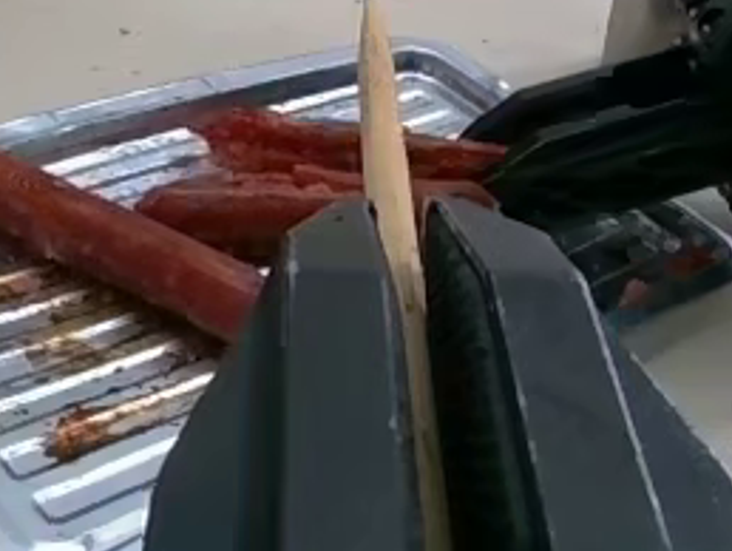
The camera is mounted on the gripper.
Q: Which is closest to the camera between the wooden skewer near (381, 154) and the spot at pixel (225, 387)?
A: spot at pixel (225, 387)
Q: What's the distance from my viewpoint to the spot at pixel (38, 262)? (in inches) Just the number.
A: 9.7
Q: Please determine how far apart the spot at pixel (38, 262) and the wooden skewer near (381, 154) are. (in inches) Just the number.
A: 6.0
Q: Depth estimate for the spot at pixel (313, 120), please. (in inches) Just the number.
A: 11.6
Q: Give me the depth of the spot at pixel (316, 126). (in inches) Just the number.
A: 11.5
